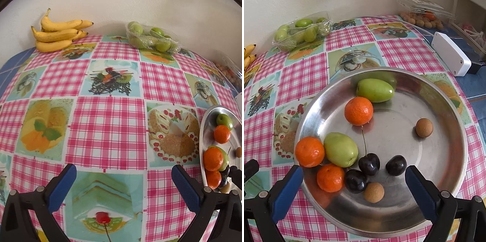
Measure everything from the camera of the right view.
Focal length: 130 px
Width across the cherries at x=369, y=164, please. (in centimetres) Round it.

Around 3 centimetres, I'd say.

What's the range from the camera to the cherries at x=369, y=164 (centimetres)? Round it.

That's 15 centimetres.

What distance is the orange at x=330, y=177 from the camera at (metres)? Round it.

Close to 0.15 metres.

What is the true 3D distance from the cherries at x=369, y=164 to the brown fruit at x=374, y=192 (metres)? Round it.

0.04 metres

